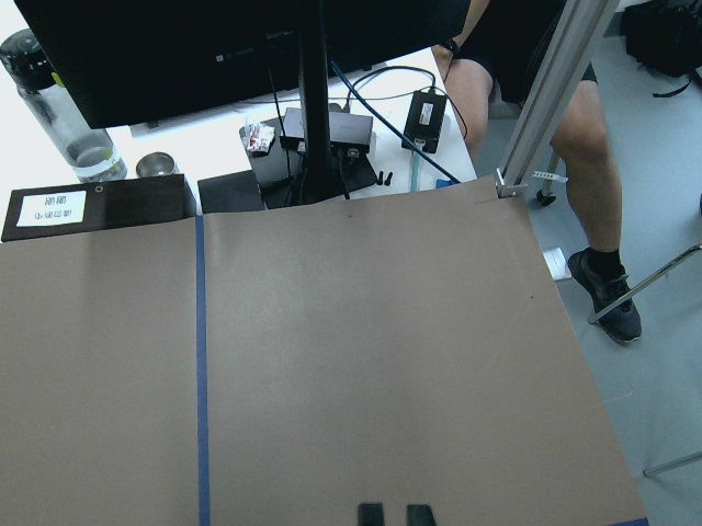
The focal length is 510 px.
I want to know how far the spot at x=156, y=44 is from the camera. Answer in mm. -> Approximately 562mm.
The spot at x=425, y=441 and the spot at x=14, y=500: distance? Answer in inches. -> Approximately 15.1in.
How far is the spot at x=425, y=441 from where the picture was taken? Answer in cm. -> Approximately 49.6cm.
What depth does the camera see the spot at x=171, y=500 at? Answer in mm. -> Approximately 464mm.
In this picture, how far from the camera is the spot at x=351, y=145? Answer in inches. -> Approximately 29.3in.
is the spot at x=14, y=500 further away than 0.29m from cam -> Yes.
